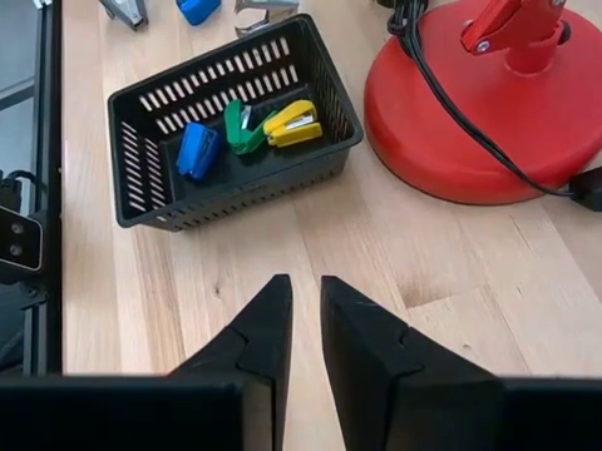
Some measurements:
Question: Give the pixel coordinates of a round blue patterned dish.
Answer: No round blue patterned dish in view, so I can't say.

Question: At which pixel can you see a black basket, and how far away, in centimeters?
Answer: x=142, y=188, 27.2 centimetres

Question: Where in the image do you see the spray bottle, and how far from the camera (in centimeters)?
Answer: The camera can't see the spray bottle from here.

